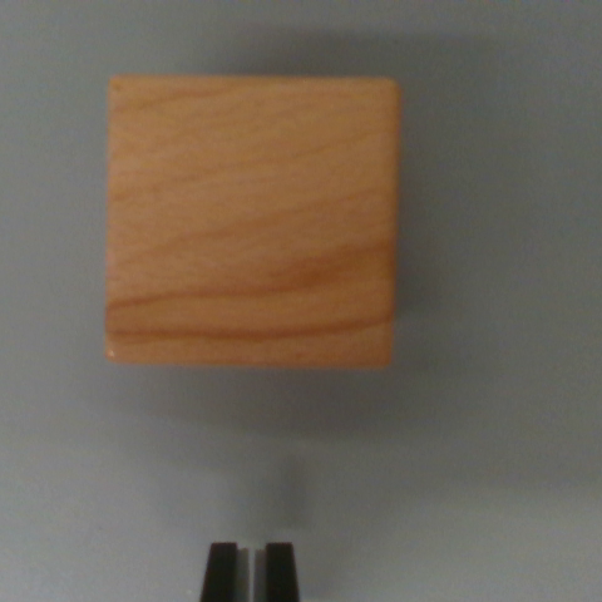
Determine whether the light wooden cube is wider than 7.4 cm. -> No
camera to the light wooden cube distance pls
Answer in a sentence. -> I'd estimate 11.6 cm.
